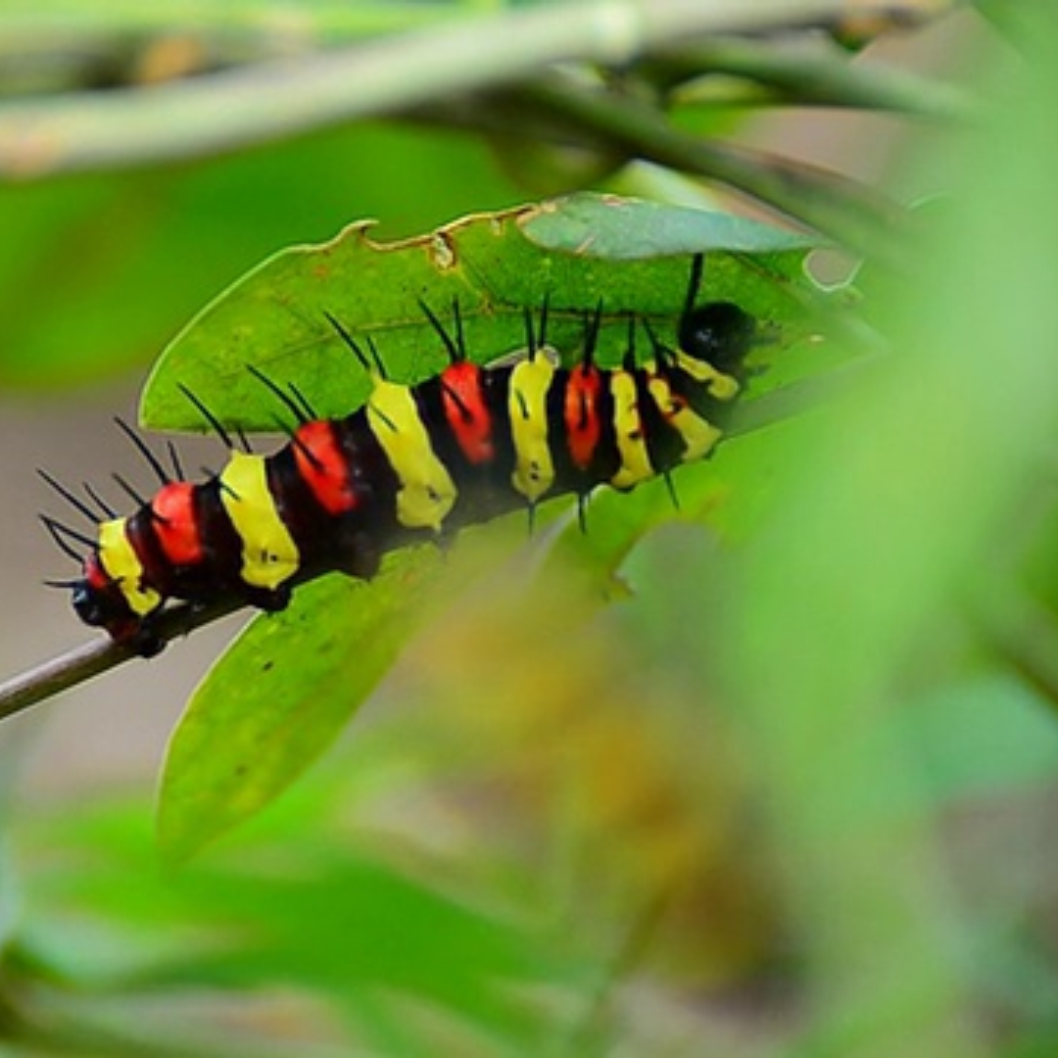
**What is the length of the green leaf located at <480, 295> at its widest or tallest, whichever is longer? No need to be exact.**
Around 38 millimetres.

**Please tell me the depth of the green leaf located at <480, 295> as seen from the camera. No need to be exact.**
Around 200 millimetres.

